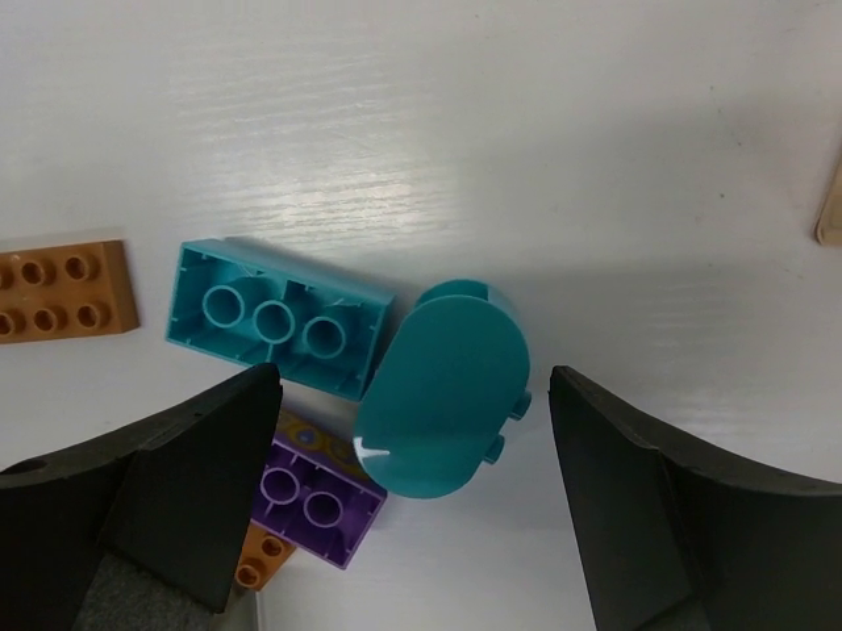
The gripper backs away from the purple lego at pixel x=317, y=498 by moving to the right.
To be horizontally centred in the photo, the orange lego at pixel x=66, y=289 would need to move right.
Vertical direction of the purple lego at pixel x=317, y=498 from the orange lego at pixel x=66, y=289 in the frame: down
